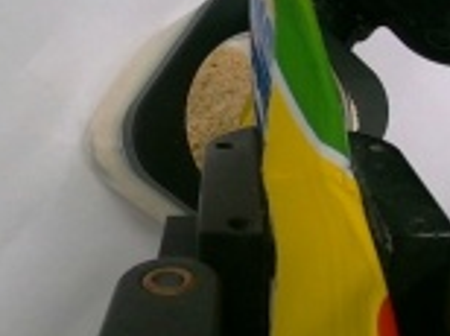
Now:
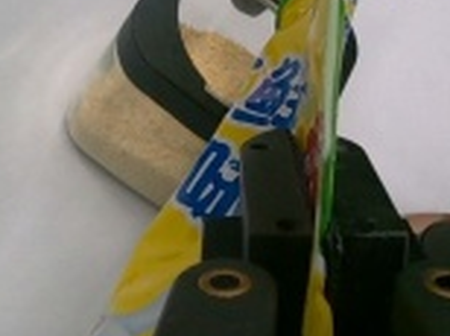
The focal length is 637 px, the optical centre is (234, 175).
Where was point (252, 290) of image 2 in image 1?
on the gripper
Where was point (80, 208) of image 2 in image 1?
[97, 227]
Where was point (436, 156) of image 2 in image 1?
out of view
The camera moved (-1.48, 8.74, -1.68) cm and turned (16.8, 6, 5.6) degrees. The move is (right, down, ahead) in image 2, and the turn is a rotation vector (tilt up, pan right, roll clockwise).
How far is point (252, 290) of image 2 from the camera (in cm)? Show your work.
In image 1: it moves with the camera, so can't triangulate
Depth ~ 7.3 cm
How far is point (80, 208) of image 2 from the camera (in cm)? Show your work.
In image 1: (97, 227)
Lens distortion: small
Without the rotation = (97, 227) rotated by (-16.8, -6, -5.6) degrees = (28, 449)
Disparity in y = 449 - 208 = 241 px
Pixels from centre = 449 - 175 = 274 px
Depth = (focal length * move down - pixels from centre * move ahead) / disparity = (637 * 8.74 - 274 * (-1.68)) / 241 = (5567.38 - (-460.32)) / 241 = 6027.7 / 241 = 25.0 cm
